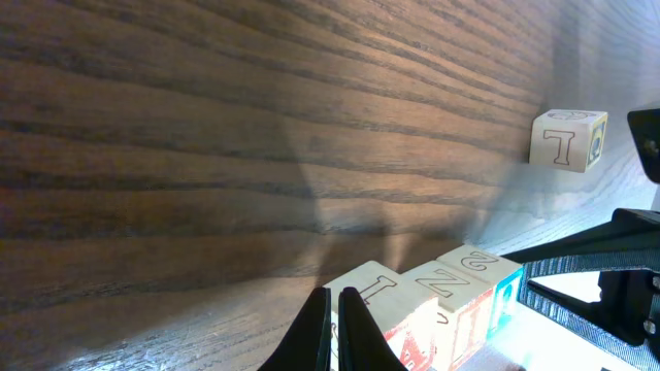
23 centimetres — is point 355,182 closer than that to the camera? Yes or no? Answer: yes
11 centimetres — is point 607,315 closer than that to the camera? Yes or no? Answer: no
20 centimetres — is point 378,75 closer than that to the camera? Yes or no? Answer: yes
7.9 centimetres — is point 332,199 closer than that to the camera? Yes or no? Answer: no
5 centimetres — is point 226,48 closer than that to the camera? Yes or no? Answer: no
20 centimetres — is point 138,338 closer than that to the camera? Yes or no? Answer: yes
